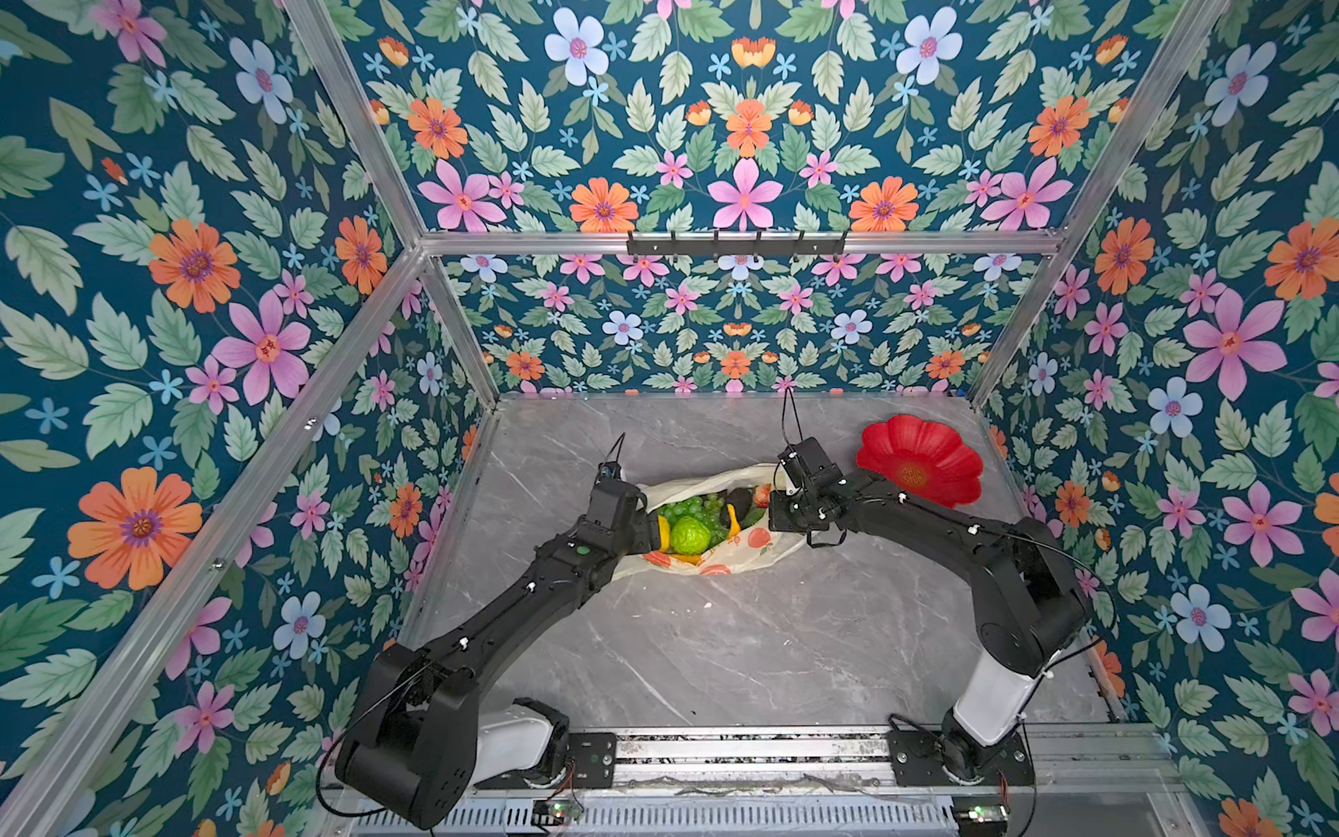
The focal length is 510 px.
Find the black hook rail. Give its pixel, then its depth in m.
(716, 247), 0.944 m
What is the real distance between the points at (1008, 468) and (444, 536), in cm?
123.3
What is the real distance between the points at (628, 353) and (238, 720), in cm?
86.7
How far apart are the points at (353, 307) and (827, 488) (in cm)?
78.2
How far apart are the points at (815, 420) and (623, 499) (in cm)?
63.9
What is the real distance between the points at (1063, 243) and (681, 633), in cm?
98.4
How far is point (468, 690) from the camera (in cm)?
42.5
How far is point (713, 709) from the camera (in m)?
0.81
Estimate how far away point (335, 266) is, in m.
0.77
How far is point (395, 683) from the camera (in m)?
0.42
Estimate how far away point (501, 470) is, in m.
1.10
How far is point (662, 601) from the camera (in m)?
0.91
